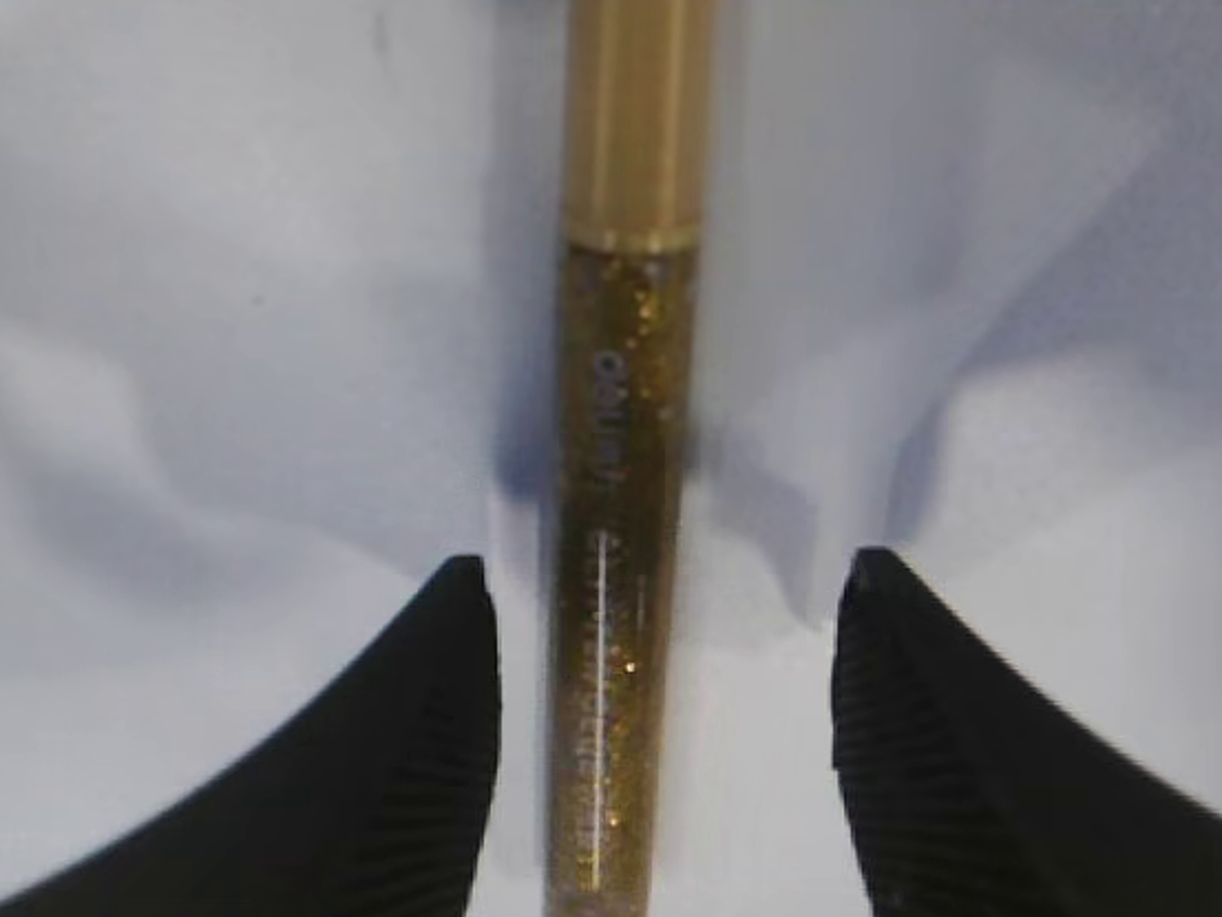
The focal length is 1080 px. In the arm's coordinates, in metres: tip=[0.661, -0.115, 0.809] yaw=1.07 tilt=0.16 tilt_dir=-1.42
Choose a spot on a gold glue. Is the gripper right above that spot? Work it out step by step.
Gold glue: at (622, 420)
Spot straight below the gripper: (659, 584)
Offset right in the picture ≈ -0.004 m
Offset up in the picture ≈ 0.022 m
Picture right, in the arm's axes = (cos(yaw), sin(yaw)) = (cos(1.07), sin(1.07)) = (0.480, 0.877)
Picture up, in the arm's axes = (-sin(yaw), cos(yaw)) = (-0.877, 0.480)
Move = offset right · picture right + offset up · picture up = -0.004 · (0.480, 0.877) + 0.022 · (-0.877, 0.480) = (-0.021, 0.007) m
New position = tip + move = (0.661, -0.115) + (-0.021, 0.007) = (0.640, -0.108) m
Length of the move = √((-0.021)² + 0.007²) = 0.022 m
Lined up (within 0.02 m)? 0.022 ≥ 0.02, so no
